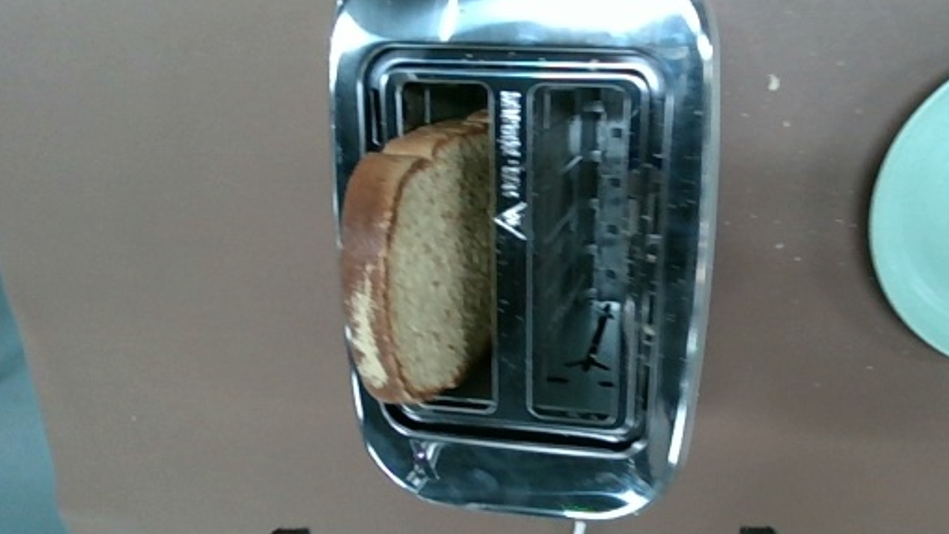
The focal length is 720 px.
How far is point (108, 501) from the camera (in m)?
0.606
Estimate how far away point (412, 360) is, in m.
0.273
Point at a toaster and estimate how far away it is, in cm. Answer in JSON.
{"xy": [523, 216], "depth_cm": 28.5}
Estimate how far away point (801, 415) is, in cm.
48.8
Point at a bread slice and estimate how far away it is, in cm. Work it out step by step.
Position in the image: (419, 265)
Edges: (410, 131), (426, 400)
Size in pixels = sqrt((426 - 410)^2 + (400 - 131)^2) = 269 px
Physical size ≈ 10.5 cm
Depth = focal length * physical size / size in pixels = 720 * 10.5 / 269 = 28.1 cm
